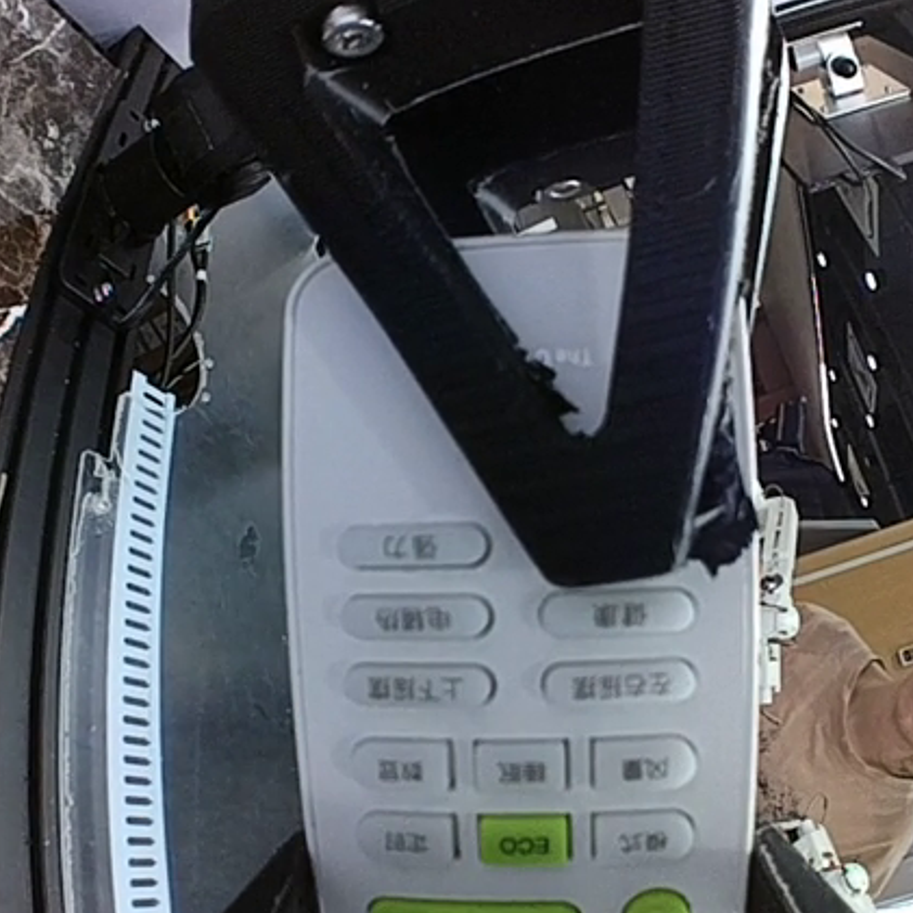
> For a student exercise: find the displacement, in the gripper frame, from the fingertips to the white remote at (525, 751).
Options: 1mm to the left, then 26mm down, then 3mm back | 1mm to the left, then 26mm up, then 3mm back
1mm to the left, then 26mm up, then 3mm back
